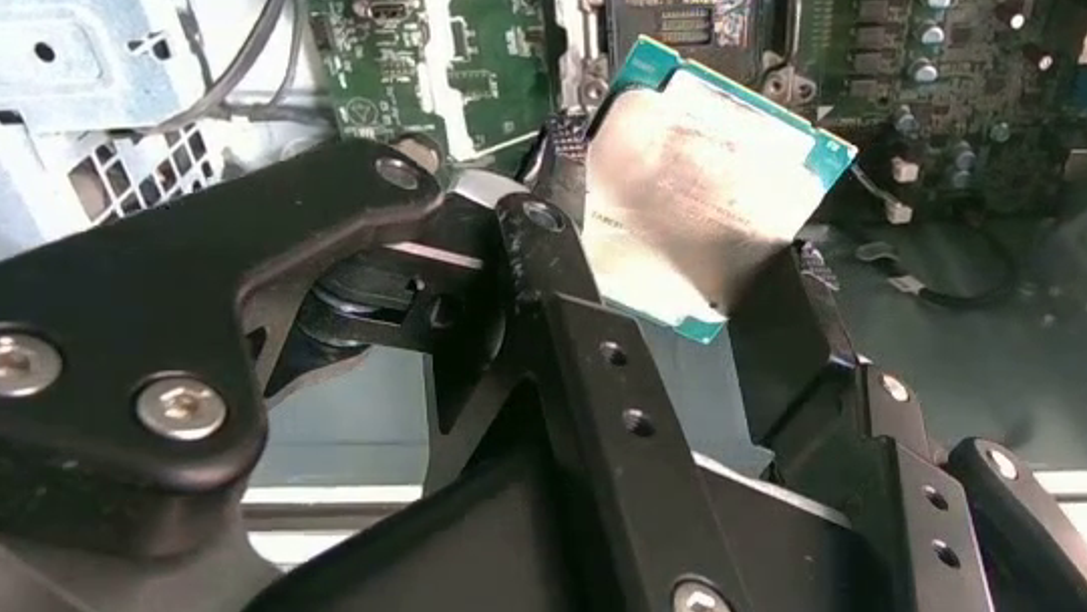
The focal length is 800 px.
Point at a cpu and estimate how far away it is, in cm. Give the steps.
Pixel: (707, 184)
Edge pixels: (585, 145), (782, 247)
Span in pixels = √((782 - 585)² + (247 - 145)²) = 222 px
Actual span ≈ 4.1 cm
Distance = focal length · actual span / span in pixels = 800 · 4.1 / 222 = 14.8 cm
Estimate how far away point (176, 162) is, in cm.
32.0
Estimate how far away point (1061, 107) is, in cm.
31.7
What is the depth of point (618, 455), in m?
0.073
